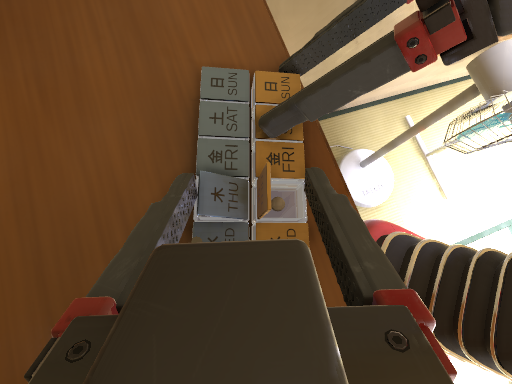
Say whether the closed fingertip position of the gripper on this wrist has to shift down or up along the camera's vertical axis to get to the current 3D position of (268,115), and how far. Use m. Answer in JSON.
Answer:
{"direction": "up", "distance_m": 0.048}

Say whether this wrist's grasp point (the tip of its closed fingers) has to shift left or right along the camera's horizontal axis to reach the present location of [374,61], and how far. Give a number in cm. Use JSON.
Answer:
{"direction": "right", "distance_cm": 6.3}

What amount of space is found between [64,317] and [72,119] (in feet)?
0.644

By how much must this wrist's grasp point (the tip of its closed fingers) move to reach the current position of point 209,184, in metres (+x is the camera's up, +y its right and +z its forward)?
(-0.002, -0.027, 0.003)

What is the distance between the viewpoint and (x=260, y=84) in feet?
0.696

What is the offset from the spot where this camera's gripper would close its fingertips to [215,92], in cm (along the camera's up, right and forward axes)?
(7.3, -2.9, 3.7)

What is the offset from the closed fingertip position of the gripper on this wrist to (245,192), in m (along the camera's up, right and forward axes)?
(-0.007, -0.004, 0.019)

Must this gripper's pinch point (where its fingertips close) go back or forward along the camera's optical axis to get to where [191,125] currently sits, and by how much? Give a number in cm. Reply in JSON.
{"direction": "forward", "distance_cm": 5.4}

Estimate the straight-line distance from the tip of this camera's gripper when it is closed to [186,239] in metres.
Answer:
0.073

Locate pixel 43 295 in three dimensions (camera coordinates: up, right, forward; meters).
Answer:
(-0.072, -0.148, 0.179)

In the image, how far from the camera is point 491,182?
1431mm

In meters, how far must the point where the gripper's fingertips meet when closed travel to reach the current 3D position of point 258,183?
0.015

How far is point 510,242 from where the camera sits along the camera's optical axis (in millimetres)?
1354

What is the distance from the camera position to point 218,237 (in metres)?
0.178

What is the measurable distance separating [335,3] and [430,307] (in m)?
0.941

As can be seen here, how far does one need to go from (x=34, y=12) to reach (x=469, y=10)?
326mm

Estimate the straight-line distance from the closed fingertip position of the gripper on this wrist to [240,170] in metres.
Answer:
0.026

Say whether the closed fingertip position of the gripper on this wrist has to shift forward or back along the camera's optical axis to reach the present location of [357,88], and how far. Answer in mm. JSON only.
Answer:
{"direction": "back", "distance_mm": 26}

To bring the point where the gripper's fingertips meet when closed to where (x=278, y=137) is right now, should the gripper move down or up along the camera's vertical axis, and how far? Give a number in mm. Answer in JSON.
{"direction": "up", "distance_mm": 36}

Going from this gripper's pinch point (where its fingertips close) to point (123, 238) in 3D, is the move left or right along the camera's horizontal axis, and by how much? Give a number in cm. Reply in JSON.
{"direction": "left", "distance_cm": 9.7}
